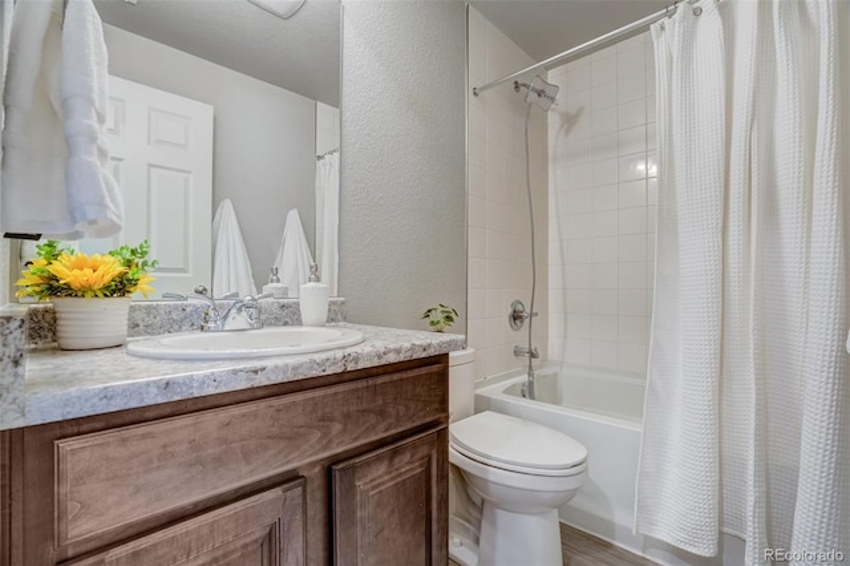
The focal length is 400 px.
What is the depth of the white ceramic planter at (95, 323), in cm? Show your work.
Opposite edges: (55, 323), (128, 323)
Physical size ≈ 14.0 cm
Apparent size = 128 - 55 = 73 px
Depth = focal length * physical size / apparent size = 400 * 14.0 / 73 = 76.7 cm
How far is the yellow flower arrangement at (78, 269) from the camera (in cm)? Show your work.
Opposite edges: (18, 279), (154, 278)
Physical size ≈ 26.6 cm
Apparent size = sqrt((154 - 18)^2 + (279 - 278)^2) = 136 px
Depth = focal length * physical size / apparent size = 400 * 26.6 / 136 = 78.2 cm
